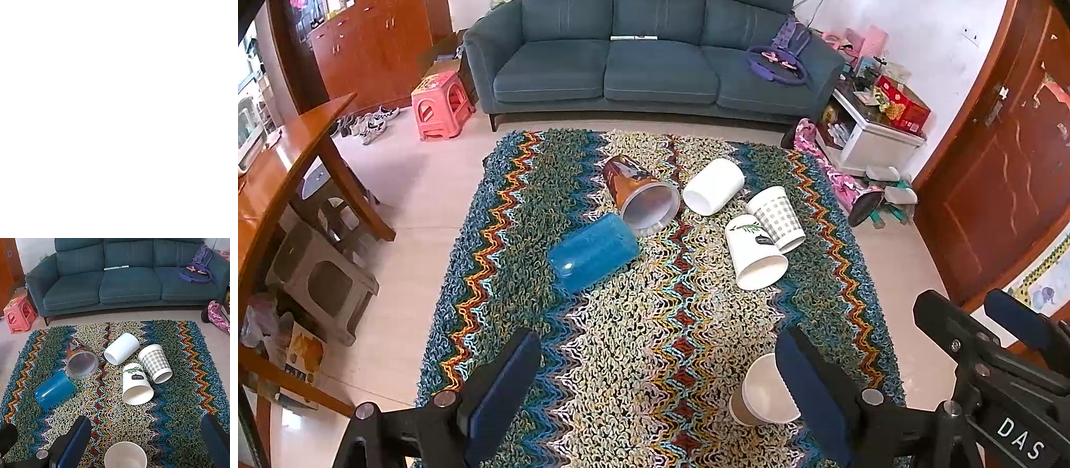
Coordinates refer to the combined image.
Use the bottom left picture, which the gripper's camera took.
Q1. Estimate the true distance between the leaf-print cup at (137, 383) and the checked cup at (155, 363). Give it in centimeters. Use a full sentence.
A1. The segment joining the leaf-print cup at (137, 383) and the checked cup at (155, 363) has a length of 9 centimeters.

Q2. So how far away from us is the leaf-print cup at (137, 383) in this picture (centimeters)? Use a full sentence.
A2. The range from the camera to the leaf-print cup at (137, 383) is 37 centimeters.

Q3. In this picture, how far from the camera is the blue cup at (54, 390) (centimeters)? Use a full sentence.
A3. From the viewpoint of this photo, the blue cup at (54, 390) is 42 centimeters away.

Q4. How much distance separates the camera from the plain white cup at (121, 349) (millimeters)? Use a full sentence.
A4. From the viewpoint of this photo, the plain white cup at (121, 349) is 485 millimeters away.

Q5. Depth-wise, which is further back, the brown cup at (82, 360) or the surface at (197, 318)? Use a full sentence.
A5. Given the brown cup at (82, 360) and the surface at (197, 318), the farther one from the lens is the surface at (197, 318).

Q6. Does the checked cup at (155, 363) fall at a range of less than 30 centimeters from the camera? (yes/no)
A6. no

